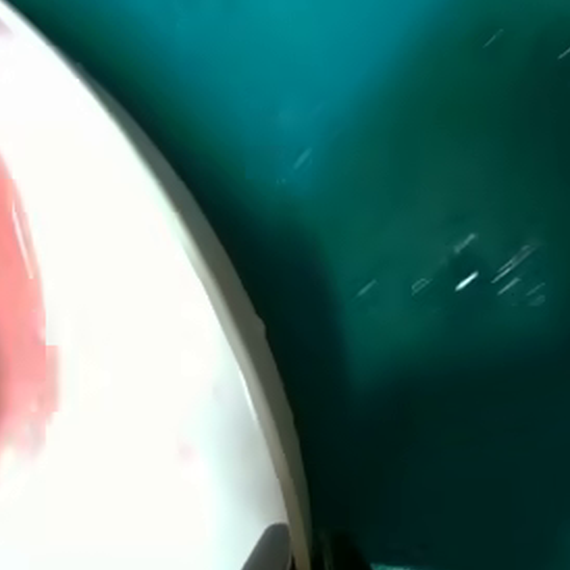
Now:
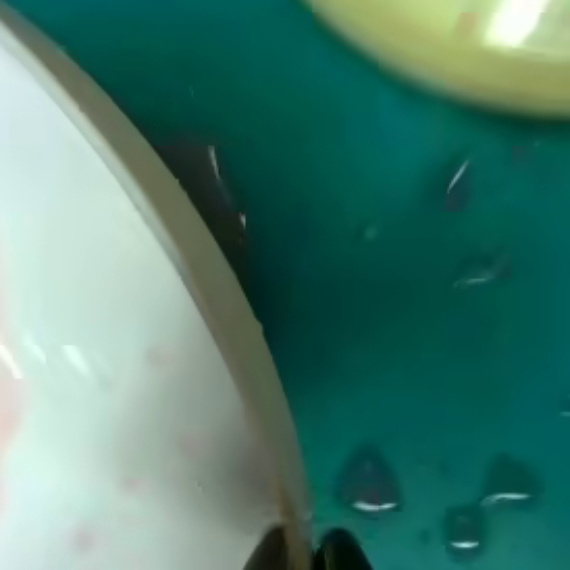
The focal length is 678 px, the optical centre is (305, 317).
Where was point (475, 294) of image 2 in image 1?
out of view
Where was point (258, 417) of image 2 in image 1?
moved
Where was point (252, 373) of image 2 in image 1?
moved
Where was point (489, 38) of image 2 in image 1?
out of view
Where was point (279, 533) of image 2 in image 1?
on the gripper
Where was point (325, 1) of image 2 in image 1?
out of view
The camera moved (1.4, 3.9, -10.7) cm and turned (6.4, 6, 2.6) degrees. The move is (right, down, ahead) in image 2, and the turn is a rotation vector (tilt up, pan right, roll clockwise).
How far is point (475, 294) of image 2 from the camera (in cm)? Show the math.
Match in image 1: out of view, so can't triangulate
Depth by eye ≈ 18.9 cm
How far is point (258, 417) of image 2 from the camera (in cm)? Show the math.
Match in image 1: it moved, so can't triangulate
Depth by eye ≈ 10.7 cm
